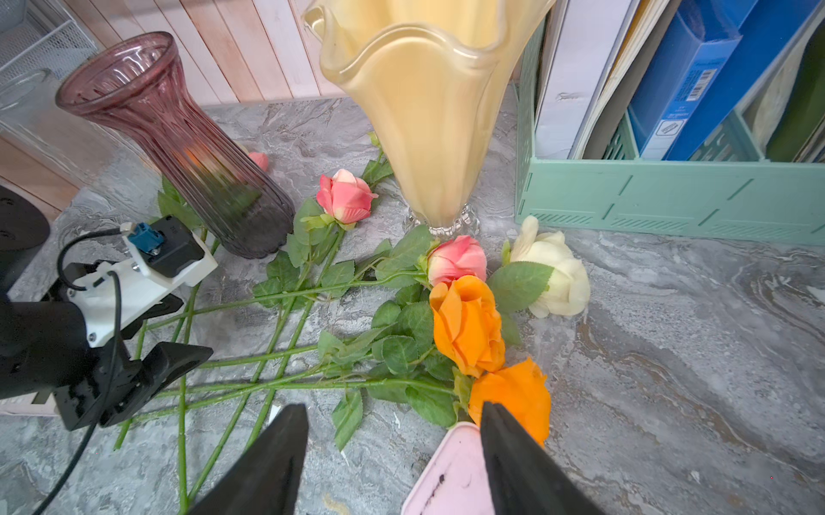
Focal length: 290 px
Tell me how to nudge the arm so it's aiming right at the ribbed vase at pixel (178, 146). Answer: 20.1 cm to the left, 5.2 cm up.
Could you estimate how far the pale yellow vase at pixel (428, 110) is from the fingertips of the gripper? Answer: ~15.2 cm.
Vertically, in the gripper's view, how far is the file holder at pixel (669, 205) from the jaws' center line? Answer: 0.6 cm up.
How far does the hand have to reach forward to get level with the file holder at pixel (669, 205)? Answer: ~19.6 cm.
Estimate how much forward motion is left before the fingertips come level with the ribbed vase at pixel (178, 146). Answer: ~21.2 cm.
By how much, and which way, is the file holder at pixel (669, 205) off to the side of the gripper? Answer: 25.1 cm to the right.
